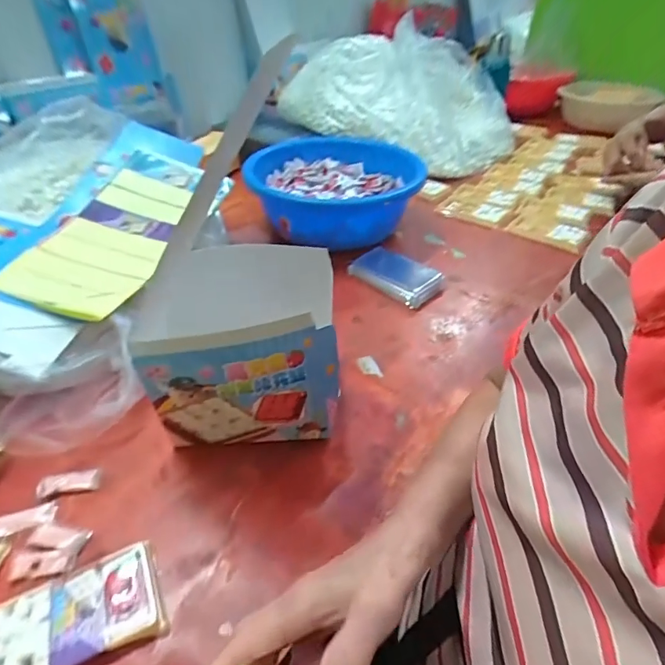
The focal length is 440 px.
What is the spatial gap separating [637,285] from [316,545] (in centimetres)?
32.2

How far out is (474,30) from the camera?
5.632 feet

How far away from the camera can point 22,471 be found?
0.428m

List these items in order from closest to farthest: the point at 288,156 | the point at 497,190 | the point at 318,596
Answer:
the point at 318,596 < the point at 288,156 < the point at 497,190

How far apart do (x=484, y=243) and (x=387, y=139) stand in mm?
356

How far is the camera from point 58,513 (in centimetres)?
40.8

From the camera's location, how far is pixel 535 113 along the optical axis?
141.8cm

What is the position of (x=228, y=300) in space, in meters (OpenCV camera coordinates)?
(-0.116, -0.035, 0.492)

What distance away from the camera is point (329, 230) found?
719mm

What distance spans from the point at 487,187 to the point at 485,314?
1.529 ft

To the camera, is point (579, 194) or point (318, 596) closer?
point (318, 596)

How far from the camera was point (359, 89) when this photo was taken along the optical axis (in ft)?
3.513

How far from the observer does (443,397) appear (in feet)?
1.732

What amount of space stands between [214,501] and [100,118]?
2.191 feet

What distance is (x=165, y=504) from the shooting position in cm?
41.5

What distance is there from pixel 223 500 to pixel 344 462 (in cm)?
12.4

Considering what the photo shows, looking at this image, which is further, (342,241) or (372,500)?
(342,241)

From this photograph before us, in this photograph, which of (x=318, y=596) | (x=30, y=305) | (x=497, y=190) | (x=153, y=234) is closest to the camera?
(x=318, y=596)

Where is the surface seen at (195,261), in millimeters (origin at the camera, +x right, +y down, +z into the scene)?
(-140, -73, 452)

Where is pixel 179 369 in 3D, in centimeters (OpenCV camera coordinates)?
(-13.5, 3.3, 39.1)

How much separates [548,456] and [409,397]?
277 millimetres

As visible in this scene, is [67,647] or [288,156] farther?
[288,156]

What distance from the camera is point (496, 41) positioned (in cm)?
133.4
